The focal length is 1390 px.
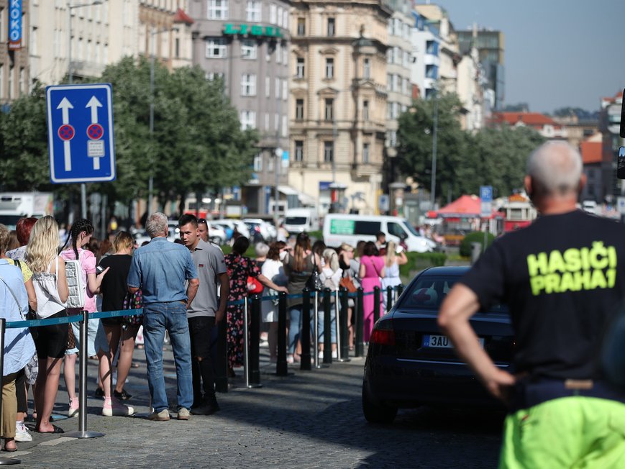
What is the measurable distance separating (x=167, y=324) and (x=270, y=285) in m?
4.93

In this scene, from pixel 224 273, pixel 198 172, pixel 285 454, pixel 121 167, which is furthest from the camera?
pixel 198 172

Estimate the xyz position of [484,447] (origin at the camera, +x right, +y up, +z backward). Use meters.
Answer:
(1.35, -1.67, -10.87)

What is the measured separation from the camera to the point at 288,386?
1588 centimetres

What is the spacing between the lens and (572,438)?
450 cm

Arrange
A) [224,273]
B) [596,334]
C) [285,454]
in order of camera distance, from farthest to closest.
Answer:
[224,273], [285,454], [596,334]

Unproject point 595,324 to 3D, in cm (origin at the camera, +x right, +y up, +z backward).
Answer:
(93, -30, -454)

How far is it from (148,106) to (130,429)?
195ft

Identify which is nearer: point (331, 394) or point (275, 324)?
point (331, 394)

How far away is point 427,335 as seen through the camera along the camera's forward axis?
37.6ft

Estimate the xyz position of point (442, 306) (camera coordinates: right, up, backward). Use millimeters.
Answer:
(428, -235, -4556)

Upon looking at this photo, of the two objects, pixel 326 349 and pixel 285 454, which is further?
pixel 326 349

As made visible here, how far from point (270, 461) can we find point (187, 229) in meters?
3.27

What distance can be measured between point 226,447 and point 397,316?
201 cm

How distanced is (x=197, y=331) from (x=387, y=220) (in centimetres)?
4843

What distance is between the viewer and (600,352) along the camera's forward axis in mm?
3491

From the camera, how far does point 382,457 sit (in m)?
10.2

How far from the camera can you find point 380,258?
2318 centimetres

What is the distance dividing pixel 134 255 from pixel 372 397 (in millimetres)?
2358

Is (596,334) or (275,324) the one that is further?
(275,324)

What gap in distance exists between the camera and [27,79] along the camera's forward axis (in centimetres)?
6991

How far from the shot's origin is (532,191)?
4730 millimetres

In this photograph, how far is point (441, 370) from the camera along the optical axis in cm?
1125
